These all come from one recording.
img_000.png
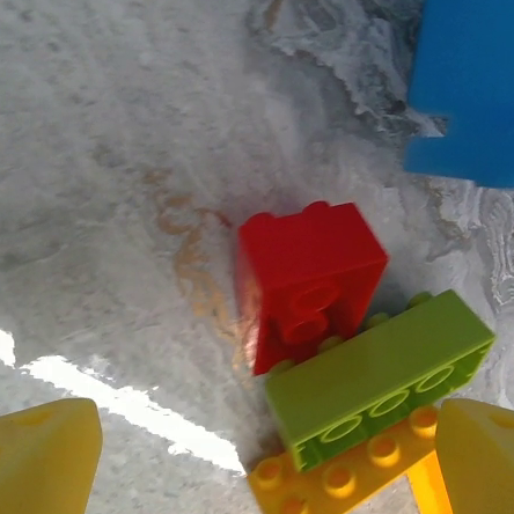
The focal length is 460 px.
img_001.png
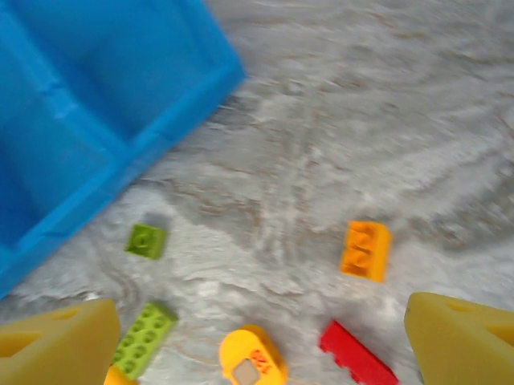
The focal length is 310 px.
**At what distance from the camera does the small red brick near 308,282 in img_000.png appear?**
10.5 cm

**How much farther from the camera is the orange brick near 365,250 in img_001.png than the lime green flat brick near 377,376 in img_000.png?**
14.6 cm

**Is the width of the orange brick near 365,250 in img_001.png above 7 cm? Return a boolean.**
false

